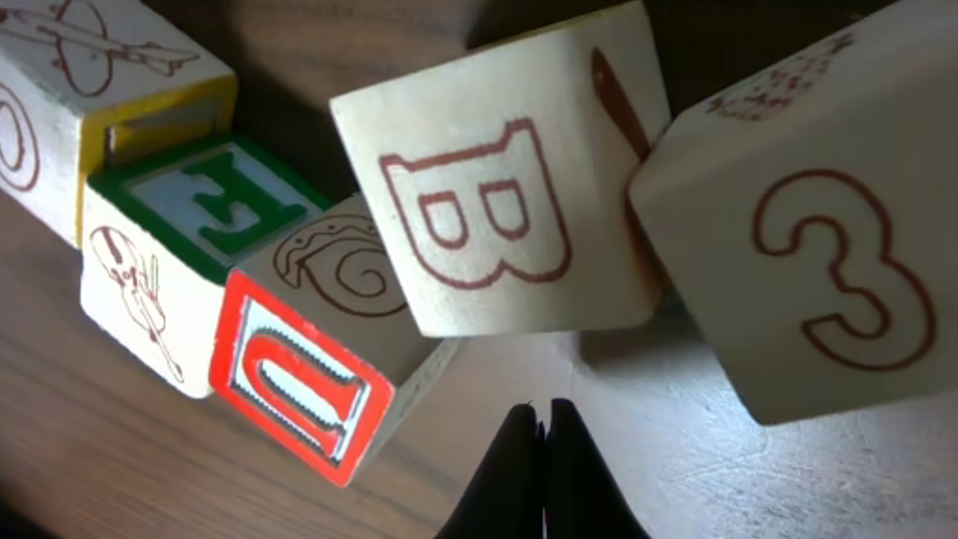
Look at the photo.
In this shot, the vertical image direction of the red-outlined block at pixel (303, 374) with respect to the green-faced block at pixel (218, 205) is down.
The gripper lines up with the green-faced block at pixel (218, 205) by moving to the left.
